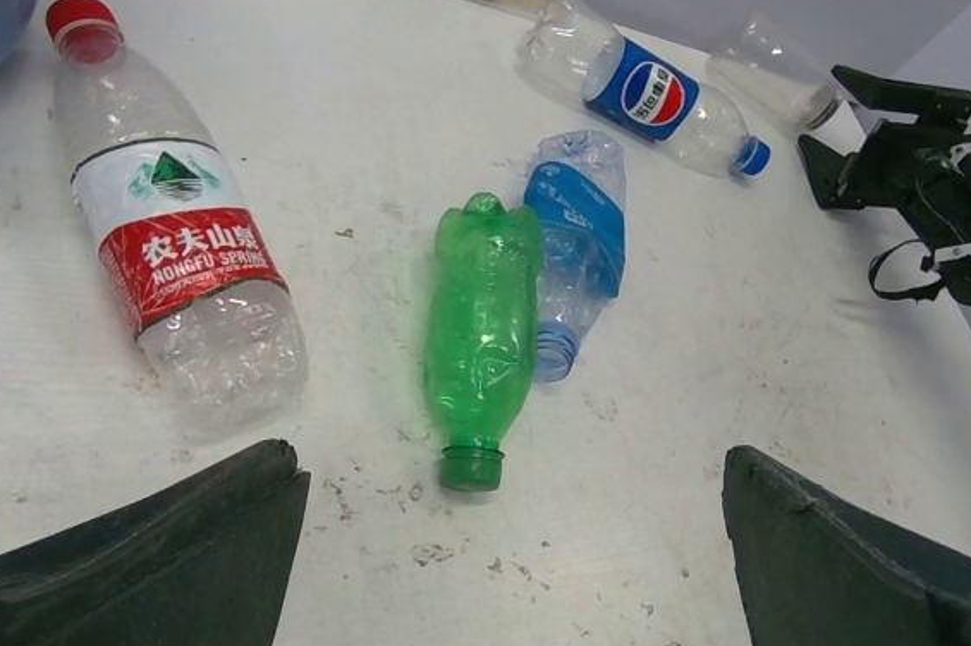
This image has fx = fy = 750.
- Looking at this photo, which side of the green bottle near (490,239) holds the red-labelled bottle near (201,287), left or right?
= left
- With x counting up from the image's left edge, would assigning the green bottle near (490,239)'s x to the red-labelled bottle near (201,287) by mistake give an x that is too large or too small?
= too large
